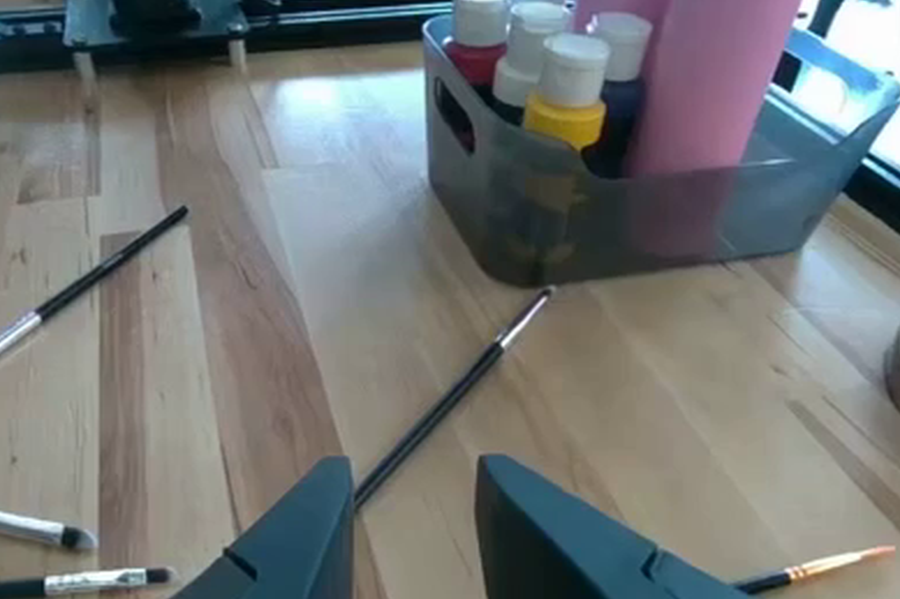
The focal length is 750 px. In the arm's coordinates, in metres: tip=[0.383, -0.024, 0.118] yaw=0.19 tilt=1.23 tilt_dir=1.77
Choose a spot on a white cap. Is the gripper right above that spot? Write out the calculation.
White cap: at (621, 28)
Spot straight below the gripper: below the picture
Error right in the picture ~ 0.103 m
Error up in the picture ~ 0.260 m
Picture right, in the arm's axes = (cos(yaw), sin(yaw)) = (cos(0.19), sin(0.19)) = (0.982, 0.189)
Picture up, in the arm's axes = (-sin(yaw), cos(yaw)) = (-0.189, 0.982)
Move = error right * picture right + error up * picture up = 0.103 * (0.982, 0.189) + 0.260 * (-0.189, 0.982) = (0.052, 0.275) m
Target = tip + move = (0.383, -0.024) + (0.052, 0.275) = (0.435, 0.251) m
Distance to move = sqrt(0.052**2 + 0.275**2) = 0.280 m
Lined up (within 0.02 m)? 0.280 >= 0.02, so no
